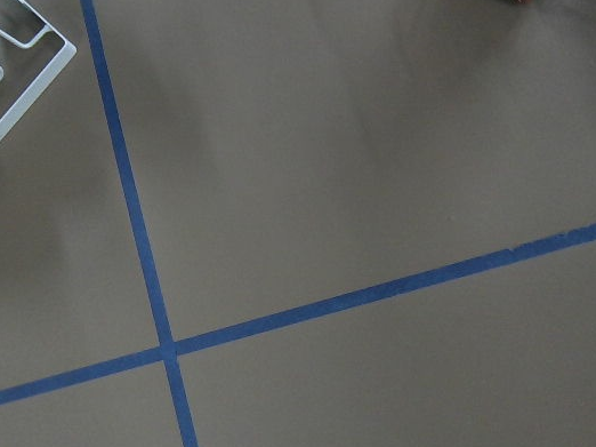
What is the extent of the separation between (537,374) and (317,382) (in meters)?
0.133

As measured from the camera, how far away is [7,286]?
0.383 metres

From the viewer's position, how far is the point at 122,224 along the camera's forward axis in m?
0.377

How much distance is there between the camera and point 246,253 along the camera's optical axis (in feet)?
1.189

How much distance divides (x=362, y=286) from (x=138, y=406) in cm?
17.3

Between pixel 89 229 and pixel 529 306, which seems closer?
pixel 529 306

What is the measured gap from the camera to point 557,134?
0.344 meters

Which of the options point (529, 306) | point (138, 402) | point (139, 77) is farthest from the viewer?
point (139, 77)

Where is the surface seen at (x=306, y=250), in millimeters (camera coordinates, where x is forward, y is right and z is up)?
(357, 6, -18)

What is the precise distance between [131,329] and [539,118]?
1.003 ft

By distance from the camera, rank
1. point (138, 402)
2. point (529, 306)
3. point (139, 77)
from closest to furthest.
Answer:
point (529, 306)
point (138, 402)
point (139, 77)

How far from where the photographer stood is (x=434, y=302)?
0.343 metres

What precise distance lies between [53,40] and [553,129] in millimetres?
363

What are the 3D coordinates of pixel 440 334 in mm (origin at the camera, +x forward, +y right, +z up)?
(340, 89, -70)

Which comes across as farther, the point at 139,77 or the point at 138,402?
the point at 139,77

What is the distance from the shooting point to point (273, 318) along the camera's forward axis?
1.164 ft

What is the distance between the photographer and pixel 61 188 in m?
0.386

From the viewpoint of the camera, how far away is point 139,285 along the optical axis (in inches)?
14.56

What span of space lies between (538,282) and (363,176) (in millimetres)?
126

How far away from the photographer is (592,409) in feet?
1.061

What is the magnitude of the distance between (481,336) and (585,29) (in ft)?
0.684

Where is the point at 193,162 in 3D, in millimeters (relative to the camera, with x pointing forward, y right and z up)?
(375, -74, 43)
